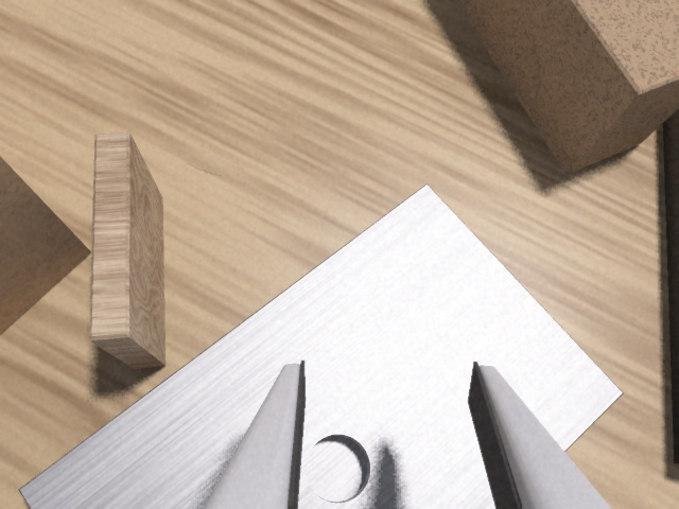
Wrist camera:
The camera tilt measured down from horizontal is 70 degrees.
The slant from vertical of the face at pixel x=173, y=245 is 90 degrees.
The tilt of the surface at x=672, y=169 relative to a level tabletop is 90 degrees.
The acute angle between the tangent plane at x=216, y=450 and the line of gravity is 90 degrees.
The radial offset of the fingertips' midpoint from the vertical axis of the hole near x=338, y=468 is 0.02 m.
